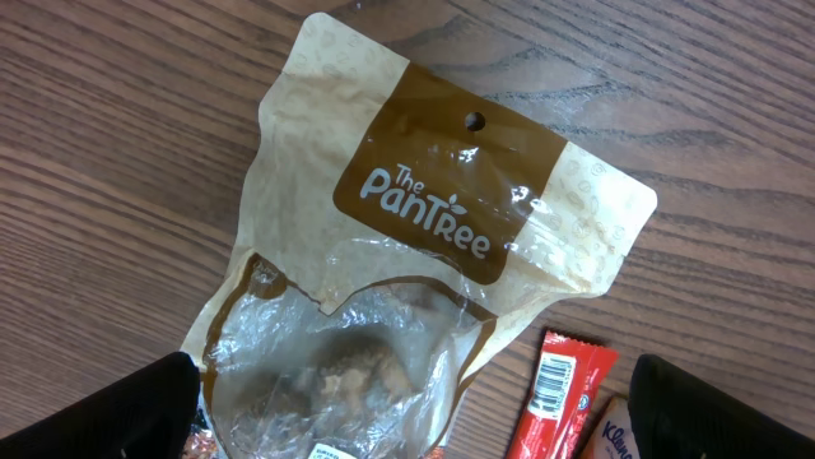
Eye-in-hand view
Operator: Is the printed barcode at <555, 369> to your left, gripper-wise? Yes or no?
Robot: no
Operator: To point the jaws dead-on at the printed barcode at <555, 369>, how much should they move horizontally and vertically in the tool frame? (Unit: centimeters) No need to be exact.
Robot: The gripper should go 7 cm to the right and 7 cm down.
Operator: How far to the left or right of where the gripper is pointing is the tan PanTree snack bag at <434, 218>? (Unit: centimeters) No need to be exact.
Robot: 1 cm to the right.
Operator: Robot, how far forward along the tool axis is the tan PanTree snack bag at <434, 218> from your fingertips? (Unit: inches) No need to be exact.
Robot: The tan PanTree snack bag at <434, 218>: 3 in.
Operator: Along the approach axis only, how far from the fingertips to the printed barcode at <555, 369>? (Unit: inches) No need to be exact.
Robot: It's 3 in.
